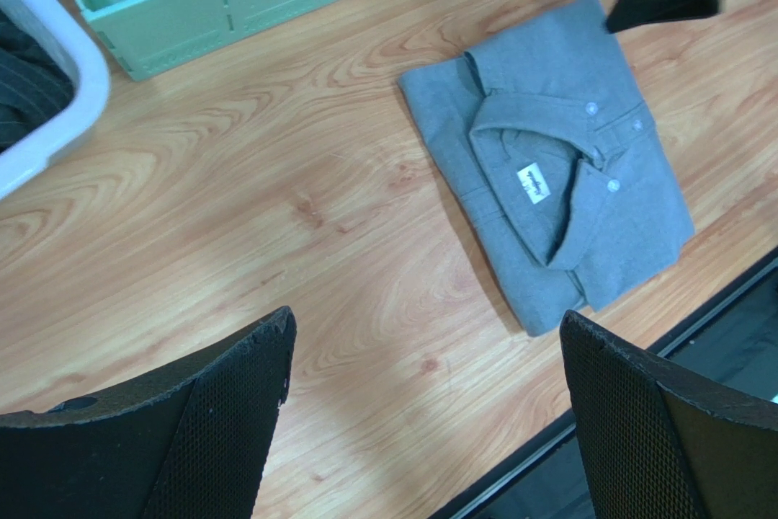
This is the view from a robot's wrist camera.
Question: Stitching this image onto the right end of a panorama, would the grey cloth at pixel x=580, y=218 sit nearer the stitch line than the far edge?
a) yes
b) no
Answer: b

Question: Turn this picture through a full turn: is the white basket at pixel x=39, y=156 then on the right or left of it?
a) left
b) right
Answer: a

